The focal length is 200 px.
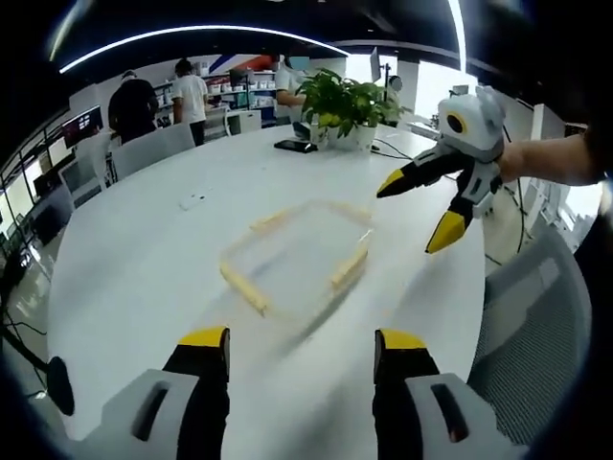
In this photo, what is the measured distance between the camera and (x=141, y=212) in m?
0.385

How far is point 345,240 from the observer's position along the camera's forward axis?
0.321 m

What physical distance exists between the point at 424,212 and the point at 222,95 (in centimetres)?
566.9

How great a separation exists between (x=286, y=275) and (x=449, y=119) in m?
0.278

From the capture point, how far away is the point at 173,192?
0.458 m

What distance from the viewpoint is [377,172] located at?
559mm

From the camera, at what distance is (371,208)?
39.9 centimetres

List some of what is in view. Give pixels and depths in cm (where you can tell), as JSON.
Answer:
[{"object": "white table", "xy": [134, 278], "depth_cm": 23.6}, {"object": "clear container", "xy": [299, 256]}]

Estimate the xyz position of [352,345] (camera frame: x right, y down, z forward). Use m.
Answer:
(0.052, 0.116, 0.190)

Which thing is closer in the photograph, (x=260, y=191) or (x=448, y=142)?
(x=448, y=142)

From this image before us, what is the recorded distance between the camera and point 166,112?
3.398 metres

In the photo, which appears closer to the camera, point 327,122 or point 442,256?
point 442,256

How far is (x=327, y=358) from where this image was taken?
17.9 cm

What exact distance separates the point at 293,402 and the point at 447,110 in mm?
332

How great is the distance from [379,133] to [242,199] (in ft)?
3.742

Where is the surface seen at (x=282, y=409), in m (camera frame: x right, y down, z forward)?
(-0.020, 0.159, 0.136)

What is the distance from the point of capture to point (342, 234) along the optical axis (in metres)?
0.332

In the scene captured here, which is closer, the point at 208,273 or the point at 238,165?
the point at 208,273
